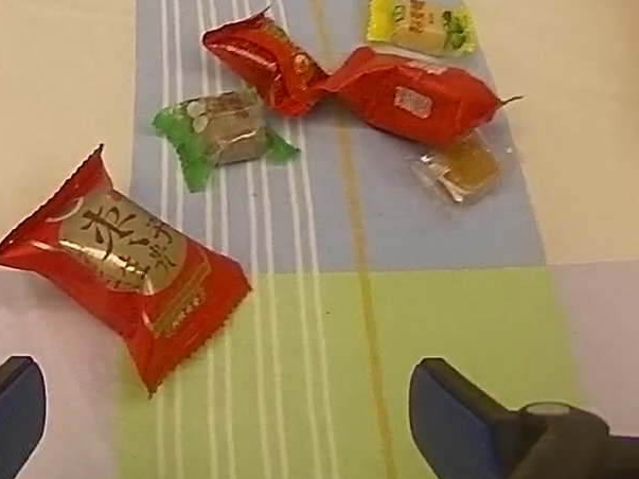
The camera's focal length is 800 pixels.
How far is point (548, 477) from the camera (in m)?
0.079
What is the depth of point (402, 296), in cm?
25.5
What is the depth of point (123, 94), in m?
0.288
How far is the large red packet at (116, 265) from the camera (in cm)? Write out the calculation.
True size ~ 6.1 cm
Endpoints: (44, 204), (206, 341)
Size in the image = sqrt((206 - 44)**2 + (341 - 204)**2) = 212 px
Depth = focal length * true size / size in the image = 800 * 6.1 / 212 = 23.0 cm
